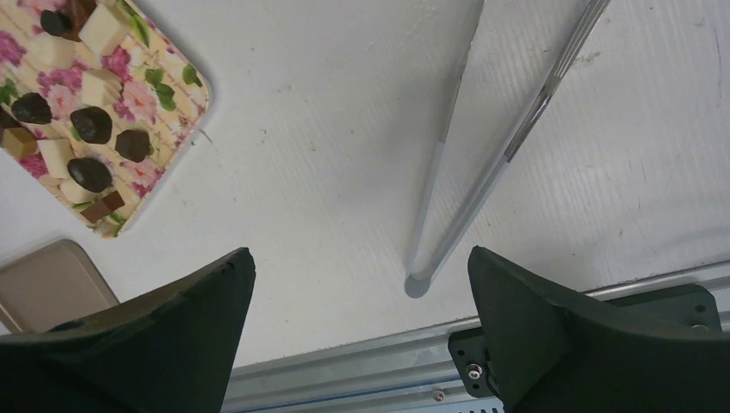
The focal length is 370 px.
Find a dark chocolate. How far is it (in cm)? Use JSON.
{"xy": [89, 118], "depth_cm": 31.7}
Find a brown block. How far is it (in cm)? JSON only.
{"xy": [19, 139], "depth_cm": 34.4}
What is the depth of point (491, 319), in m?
0.124
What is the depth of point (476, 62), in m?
0.250
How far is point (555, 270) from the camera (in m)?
0.288
